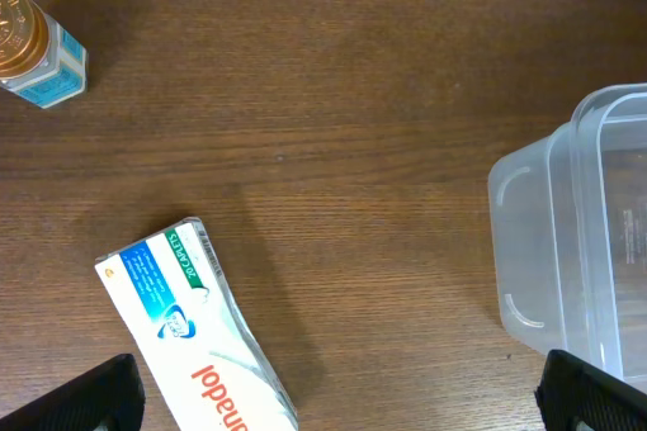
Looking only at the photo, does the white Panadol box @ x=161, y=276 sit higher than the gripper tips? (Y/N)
Y
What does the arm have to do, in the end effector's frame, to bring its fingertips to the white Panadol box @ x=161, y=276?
left: 8.5 centimeters; down: 3.1 centimeters; forward: 9.0 centimeters
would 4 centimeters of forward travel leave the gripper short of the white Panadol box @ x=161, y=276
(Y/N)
Y
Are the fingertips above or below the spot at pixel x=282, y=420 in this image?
above
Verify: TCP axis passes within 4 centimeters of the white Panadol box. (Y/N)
N
